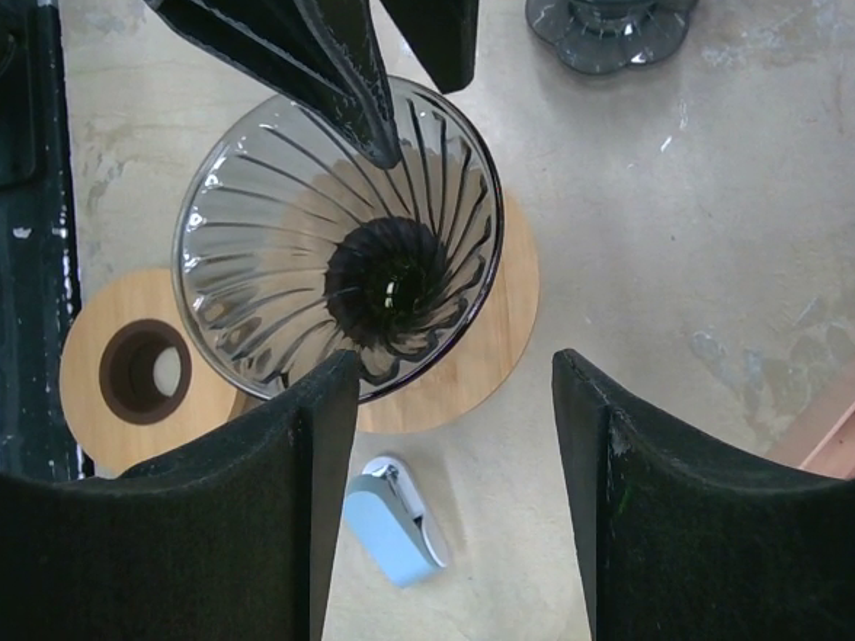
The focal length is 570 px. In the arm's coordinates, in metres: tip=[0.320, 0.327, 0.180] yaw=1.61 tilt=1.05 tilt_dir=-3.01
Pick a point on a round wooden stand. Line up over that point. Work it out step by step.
Round wooden stand: pixel (483, 358)
Where the gripper would land: (489, 368)
Offset right in the picture ~ -0.002 m
Offset up in the picture ~ 0.004 m
Picture right, in the arm's axes = (cos(yaw), sin(yaw)) = (cos(1.61), sin(1.61)) = (-0.039, 0.999)
Picture up, in the arm's axes = (-sin(yaw), cos(yaw)) = (-0.999, -0.039)
Move = offset right * picture right + offset up * picture up = -0.002 * (-0.039, 0.999) + 0.004 * (-0.999, -0.039) = (-0.004, -0.002) m
Goal = tip + move = (0.320, 0.327) + (-0.004, -0.002) = (0.316, 0.325) m
Length of the move = sqrt((-0.004)**2 + (-0.002)**2) = 0.004 m
Already lined up (within 0.02 m)? 0.004 < 0.02, so yes
